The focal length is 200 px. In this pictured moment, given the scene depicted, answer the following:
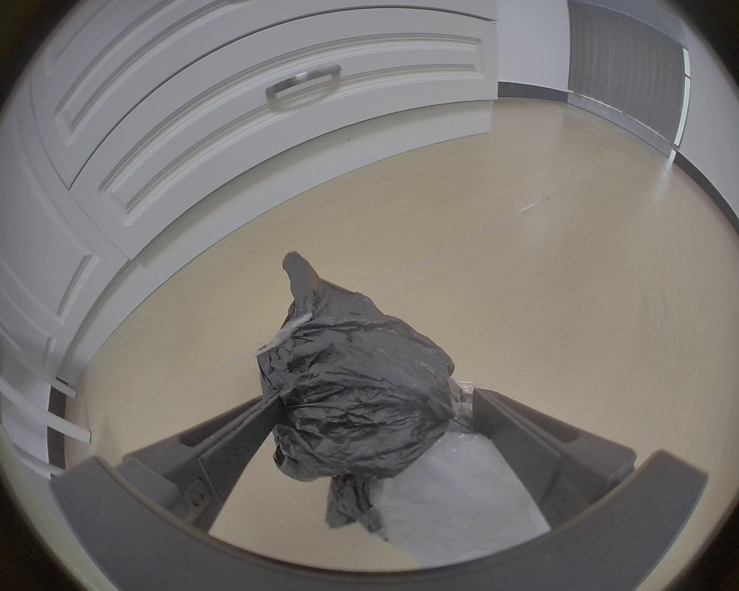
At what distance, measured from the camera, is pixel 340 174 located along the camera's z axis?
1.086ft

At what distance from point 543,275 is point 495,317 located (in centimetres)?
6.8

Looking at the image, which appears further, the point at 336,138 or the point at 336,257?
the point at 336,138

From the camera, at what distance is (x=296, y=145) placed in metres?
0.263

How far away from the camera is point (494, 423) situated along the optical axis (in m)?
0.068

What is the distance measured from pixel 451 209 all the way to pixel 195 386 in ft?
1.099

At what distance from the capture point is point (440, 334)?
0.461 feet

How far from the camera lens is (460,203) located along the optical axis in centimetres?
21.9

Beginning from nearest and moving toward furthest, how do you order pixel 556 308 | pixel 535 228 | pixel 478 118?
pixel 556 308 < pixel 535 228 < pixel 478 118

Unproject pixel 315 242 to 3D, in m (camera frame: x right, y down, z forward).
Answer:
(-0.063, -0.061, 0.231)

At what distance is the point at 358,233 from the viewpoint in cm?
22.4

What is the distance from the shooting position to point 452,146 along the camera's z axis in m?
0.329

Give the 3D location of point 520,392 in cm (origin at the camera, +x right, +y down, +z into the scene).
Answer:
(9.7, 6.2, 10.5)

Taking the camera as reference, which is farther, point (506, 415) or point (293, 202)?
point (293, 202)

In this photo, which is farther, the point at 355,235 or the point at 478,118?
the point at 478,118

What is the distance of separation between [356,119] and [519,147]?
0.323 meters

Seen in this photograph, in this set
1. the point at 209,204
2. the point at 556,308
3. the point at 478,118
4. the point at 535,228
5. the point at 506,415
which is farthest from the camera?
the point at 478,118

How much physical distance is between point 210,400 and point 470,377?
0.217 metres

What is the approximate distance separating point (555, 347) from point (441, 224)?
156 mm

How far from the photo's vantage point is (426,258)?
0.183 m

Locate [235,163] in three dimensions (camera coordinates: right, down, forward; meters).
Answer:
(-0.200, -0.197, 0.241)

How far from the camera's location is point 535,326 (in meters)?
0.125

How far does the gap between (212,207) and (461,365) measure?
402mm
